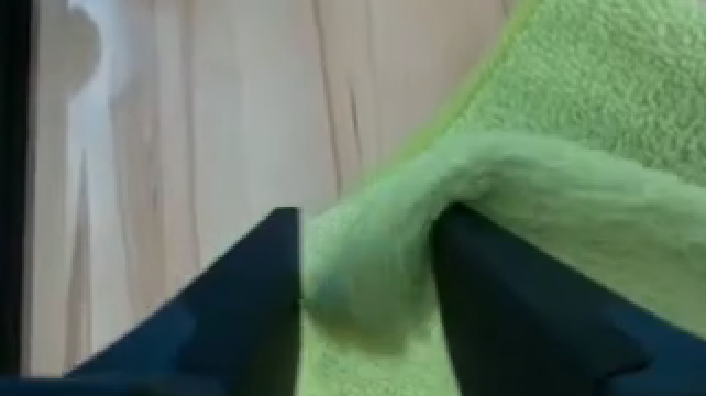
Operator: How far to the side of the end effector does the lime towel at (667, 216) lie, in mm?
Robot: Roughly 53 mm right.
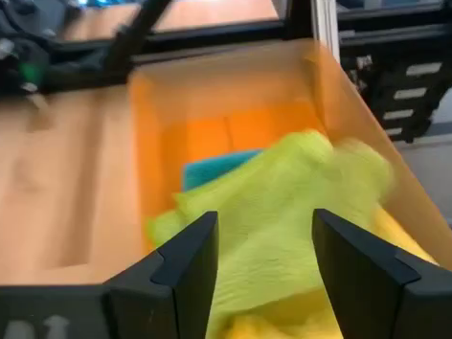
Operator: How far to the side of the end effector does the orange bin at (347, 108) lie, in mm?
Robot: Roughly 86 mm right.
